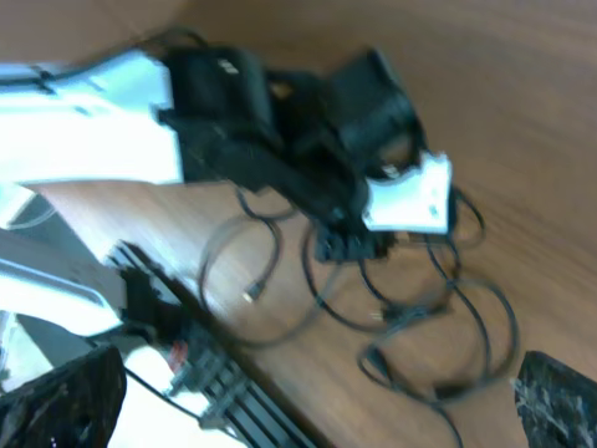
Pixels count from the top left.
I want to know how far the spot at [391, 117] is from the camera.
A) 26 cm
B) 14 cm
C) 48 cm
A
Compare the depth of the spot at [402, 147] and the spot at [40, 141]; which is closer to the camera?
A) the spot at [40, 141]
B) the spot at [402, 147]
A
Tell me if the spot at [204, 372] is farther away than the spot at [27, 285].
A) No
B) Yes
B
